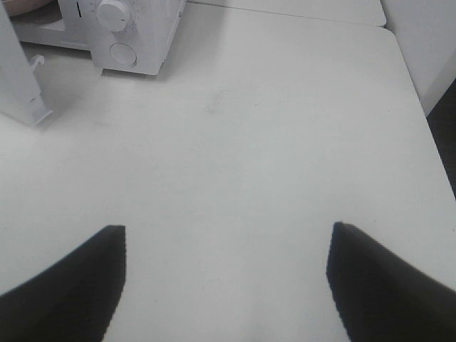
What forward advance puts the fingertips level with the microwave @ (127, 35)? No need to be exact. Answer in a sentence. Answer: Along where the gripper points, the separation between its tips and the microwave @ (127, 35) is 39 cm.
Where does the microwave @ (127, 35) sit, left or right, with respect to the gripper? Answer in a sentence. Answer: Relative to the end effector, the microwave @ (127, 35) falls on the left.
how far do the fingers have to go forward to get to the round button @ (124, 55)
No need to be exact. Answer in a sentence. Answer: The round button @ (124, 55) lies ahead of the gripper tips, along the gripper axis, by 41 cm.
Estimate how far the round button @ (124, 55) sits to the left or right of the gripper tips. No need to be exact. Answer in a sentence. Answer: Measured sideways from the fingers, the position of the round button @ (124, 55) is 13 cm left.
